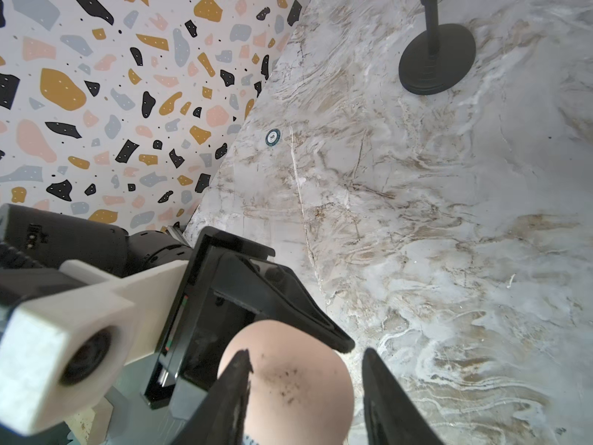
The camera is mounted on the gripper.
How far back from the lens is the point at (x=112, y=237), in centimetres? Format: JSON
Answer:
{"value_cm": 18.4}
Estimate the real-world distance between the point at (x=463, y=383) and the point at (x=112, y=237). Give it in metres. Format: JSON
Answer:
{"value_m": 0.401}
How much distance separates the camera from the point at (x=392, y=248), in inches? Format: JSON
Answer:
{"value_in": 15.1}
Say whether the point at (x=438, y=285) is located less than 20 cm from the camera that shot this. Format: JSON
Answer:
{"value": false}
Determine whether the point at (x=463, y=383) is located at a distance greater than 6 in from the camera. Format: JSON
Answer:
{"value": true}
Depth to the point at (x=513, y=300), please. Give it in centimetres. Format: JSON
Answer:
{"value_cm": 29.4}
